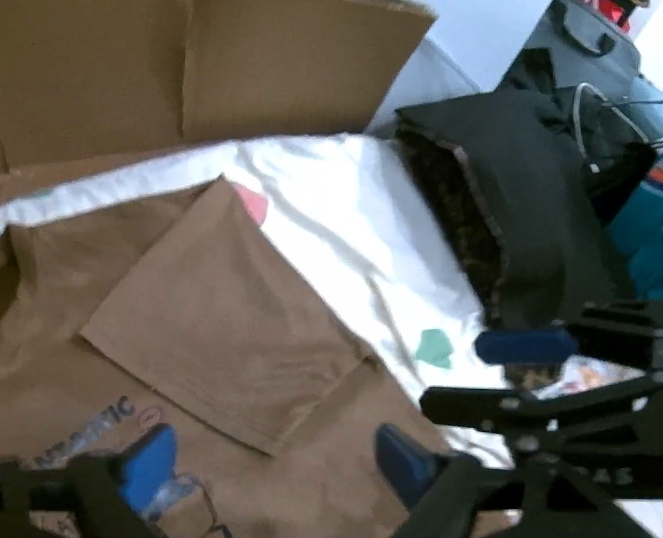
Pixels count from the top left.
Looking at the flattened cardboard sheet near (104, 76) and the dark pillow near (513, 210), the one further back is the dark pillow.
Looking at the white bedsheet near (337, 199) and the spot at (82, 77), the one further back is the white bedsheet near (337, 199).
Looking at the spot at (443, 176) and the spot at (204, 520), the one further back is the spot at (443, 176).
Looking at the spot at (625, 203) and the spot at (61, 331), the one further back is the spot at (625, 203).
Relative to the camera, the spot at (397, 342) sits at a depth of 398 millimetres.
The camera is separated from the spot at (225, 129) by 437 millimetres.
The 3D distance between the dark pillow near (513, 210) and the flattened cardboard sheet near (104, 76) comes to 401 millimetres.
